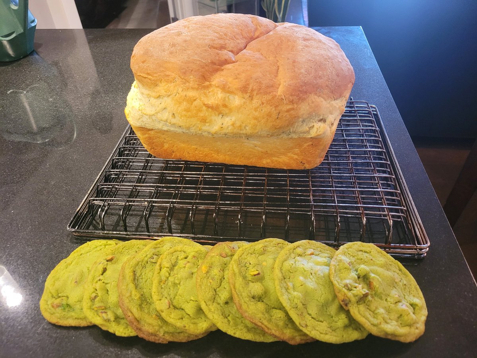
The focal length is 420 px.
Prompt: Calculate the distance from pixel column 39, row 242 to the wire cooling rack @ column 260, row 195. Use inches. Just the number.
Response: 9.5

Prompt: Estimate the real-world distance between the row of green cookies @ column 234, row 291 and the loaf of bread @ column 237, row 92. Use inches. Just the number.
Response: 8.0

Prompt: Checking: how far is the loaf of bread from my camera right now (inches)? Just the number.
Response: 17.0

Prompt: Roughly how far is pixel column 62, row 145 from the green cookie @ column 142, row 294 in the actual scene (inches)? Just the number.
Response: 12.5

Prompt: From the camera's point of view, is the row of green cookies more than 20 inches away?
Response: No.

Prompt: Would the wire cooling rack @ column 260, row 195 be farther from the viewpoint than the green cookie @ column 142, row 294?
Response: Yes.

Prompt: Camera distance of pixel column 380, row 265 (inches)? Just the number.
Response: 14.5

